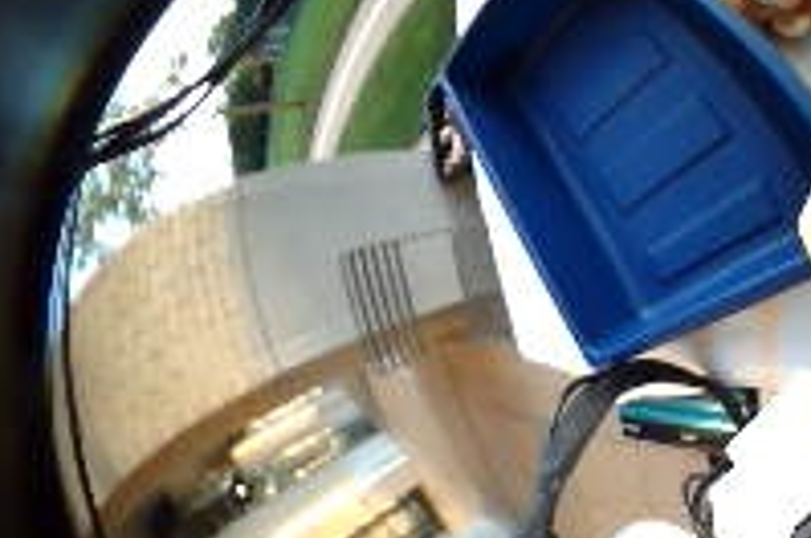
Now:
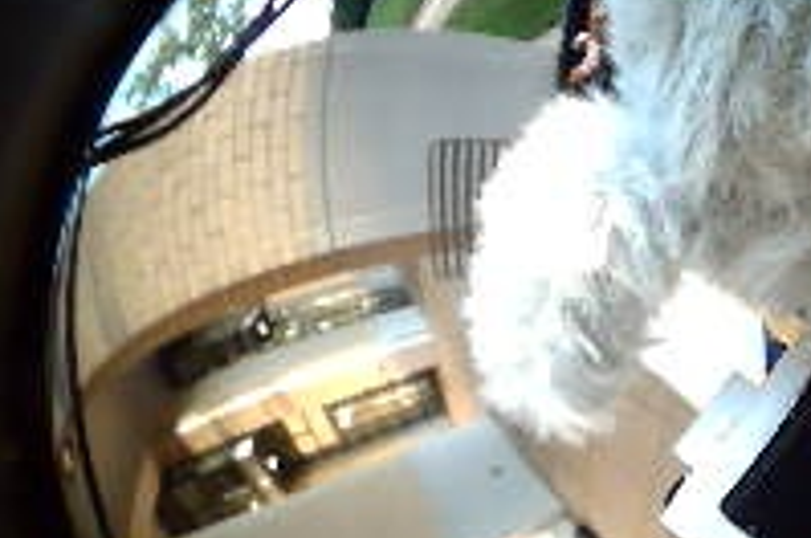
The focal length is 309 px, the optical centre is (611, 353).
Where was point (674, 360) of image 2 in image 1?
[543, 339]
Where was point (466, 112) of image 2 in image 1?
[367, 225]
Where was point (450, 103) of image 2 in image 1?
[351, 222]
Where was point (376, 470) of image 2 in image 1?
out of view
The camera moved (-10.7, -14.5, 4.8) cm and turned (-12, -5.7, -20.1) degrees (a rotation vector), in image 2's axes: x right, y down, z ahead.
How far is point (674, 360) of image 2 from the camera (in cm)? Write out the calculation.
Same point in image 1: (543, 339)
Lens distortion: small
Corrected for the turn = (543, 339) rotated by (12, 5.7, 20.1) degrees = (593, 257)
Parallax in y = 257 − 360 = -103 px
Pixels from centre = 257 − 353 = -96 px
Depth = (focal length × move down − pixels from centre × move ahead) / parallax = (309 × (-14.5) − (-96) × 4.8) / (-103) = (-4480.5 − (-460.8)) / (-103) = -4019.7 / (-103) = 39.0 cm
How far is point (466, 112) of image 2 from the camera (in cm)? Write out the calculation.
Same point in image 1: (367, 225)
Lens distortion: too large to triangulate
Depth ≈ 89.2 cm
